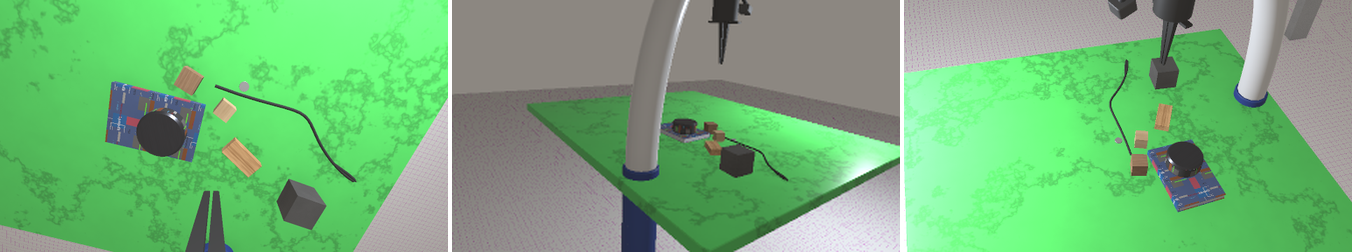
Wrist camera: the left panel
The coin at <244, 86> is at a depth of 39.8 centimeters.
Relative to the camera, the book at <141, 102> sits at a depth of 39.5 centimeters.
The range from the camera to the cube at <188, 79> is 36.2 centimeters.
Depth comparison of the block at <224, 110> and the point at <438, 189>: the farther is the point at <438, 189>.
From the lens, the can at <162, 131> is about 37.4 centimeters away.
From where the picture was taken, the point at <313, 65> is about 38.8 centimeters away.
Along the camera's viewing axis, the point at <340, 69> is 39.0 centimeters out.
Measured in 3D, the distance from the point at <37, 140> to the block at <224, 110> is 38.4 centimeters.
